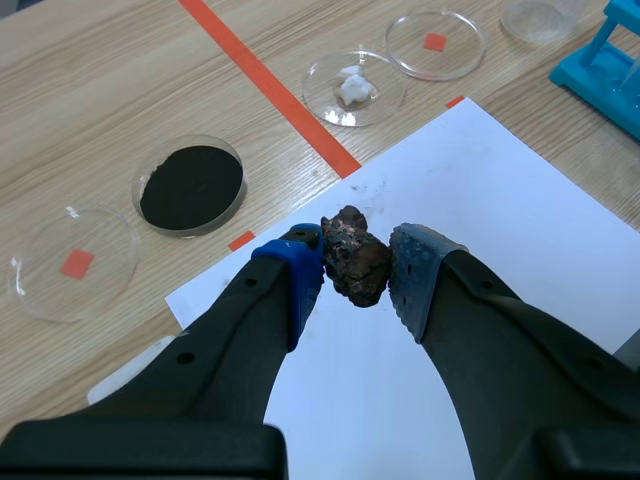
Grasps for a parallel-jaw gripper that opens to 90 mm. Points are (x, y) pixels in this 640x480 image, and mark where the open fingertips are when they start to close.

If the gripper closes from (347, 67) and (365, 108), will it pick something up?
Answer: Yes

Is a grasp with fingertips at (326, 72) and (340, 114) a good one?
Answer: No

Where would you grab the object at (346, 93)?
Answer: [[321, 103], [383, 78]]

